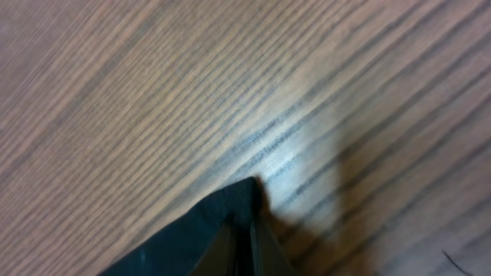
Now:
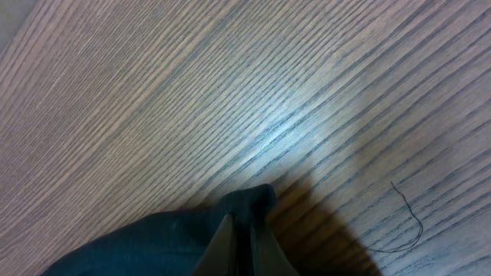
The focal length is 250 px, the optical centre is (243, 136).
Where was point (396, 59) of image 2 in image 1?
[443, 29]
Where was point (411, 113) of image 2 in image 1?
[479, 118]
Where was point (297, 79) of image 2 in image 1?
[279, 68]
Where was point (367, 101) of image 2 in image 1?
[397, 100]
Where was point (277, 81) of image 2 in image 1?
[249, 73]
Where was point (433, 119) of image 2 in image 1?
out of view
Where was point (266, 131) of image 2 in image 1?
[231, 151]
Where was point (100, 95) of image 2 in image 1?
[11, 101]
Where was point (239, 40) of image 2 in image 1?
[195, 16]
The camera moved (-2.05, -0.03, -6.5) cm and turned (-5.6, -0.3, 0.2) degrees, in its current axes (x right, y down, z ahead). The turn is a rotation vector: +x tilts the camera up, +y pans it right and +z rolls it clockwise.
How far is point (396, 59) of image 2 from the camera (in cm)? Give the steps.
In image 1: (443, 29)
Lens distortion: small
Without the rotation = (443, 29) rotated by (5.6, 0.3, -0.2) degrees = (455, -3)
Shift in y = -3 - 59 = -62 px
Pixels from centre = -3 - 136 = -139 px
Depth = (focal length * move down - pixels from centre * move ahead) / shift = (250 * (-0.03) - (-139) * (-6.5)) / (-62) = (-7.5 - 903.5) / (-62) = -911 / (-62) = 14.7 cm
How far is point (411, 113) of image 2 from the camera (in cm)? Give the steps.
In image 1: (479, 118)
Lens distortion: small
Without the rotation = (479, 118) rotated by (5.6, 0.3, -0.2) degrees = (484, 92)
Shift in x = 484 - 411 = 73 px
Pixels from centre = 484 - 243 = 241 px
Depth = (focal length * move right - pixels from centre * move ahead) / shift = (250 * (-2.05) - 241 * (-6.5)) / 73 = (-512.5 - (-1566.5)) / 73 = 1054 / 73 = 14.4 cm
